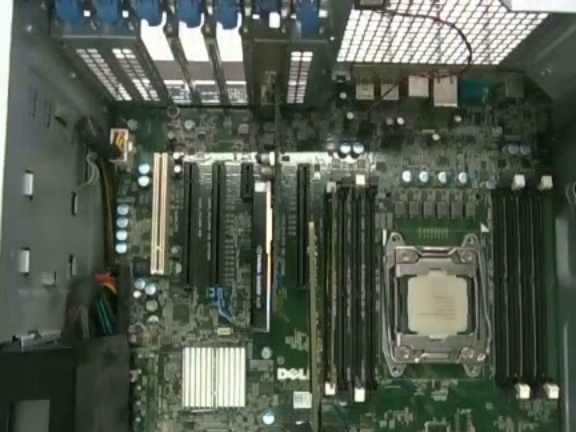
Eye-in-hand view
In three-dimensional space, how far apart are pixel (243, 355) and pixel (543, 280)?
8.8in.
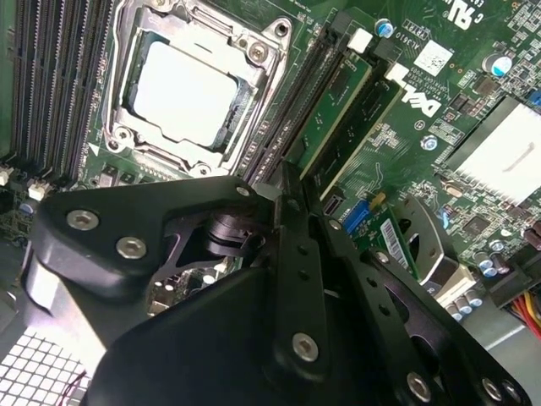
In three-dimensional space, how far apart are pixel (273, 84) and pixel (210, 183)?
2.9in.
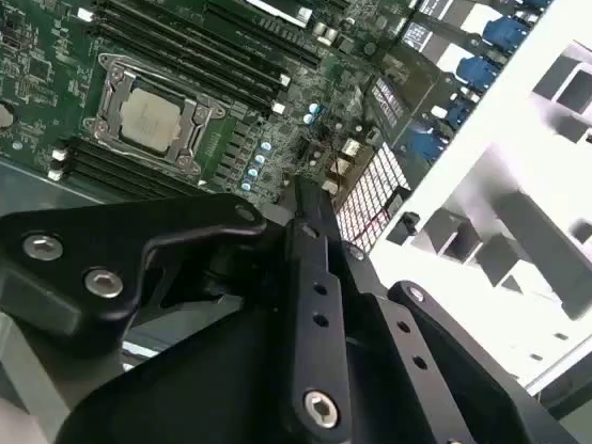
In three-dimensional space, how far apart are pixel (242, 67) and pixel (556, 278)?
10.9in.
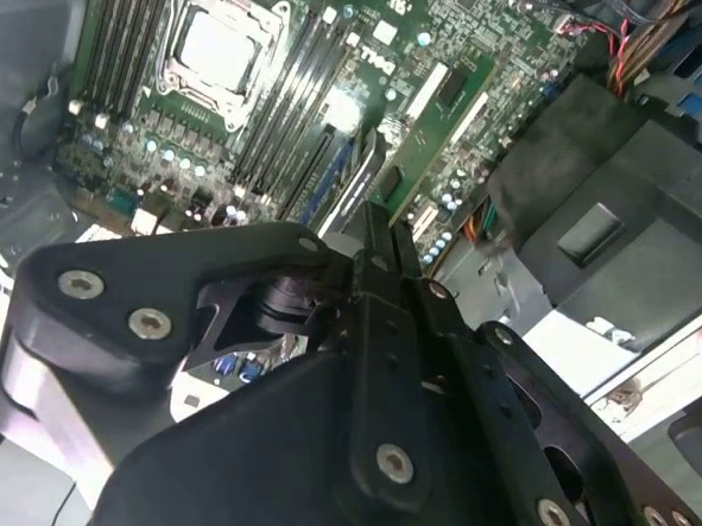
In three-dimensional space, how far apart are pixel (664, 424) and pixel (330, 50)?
26.6in.
